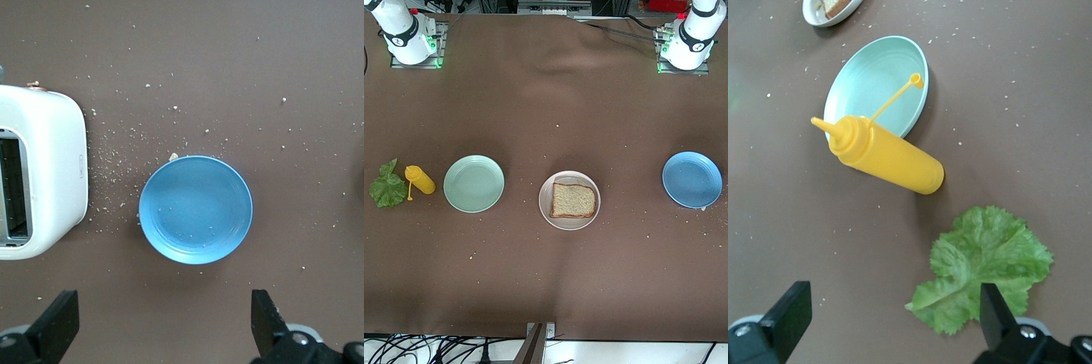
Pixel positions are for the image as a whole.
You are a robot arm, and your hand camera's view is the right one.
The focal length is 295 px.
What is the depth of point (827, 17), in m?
0.57
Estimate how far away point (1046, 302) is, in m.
0.27
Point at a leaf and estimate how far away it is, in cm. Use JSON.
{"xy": [984, 269], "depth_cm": 30.3}
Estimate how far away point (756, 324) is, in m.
0.11
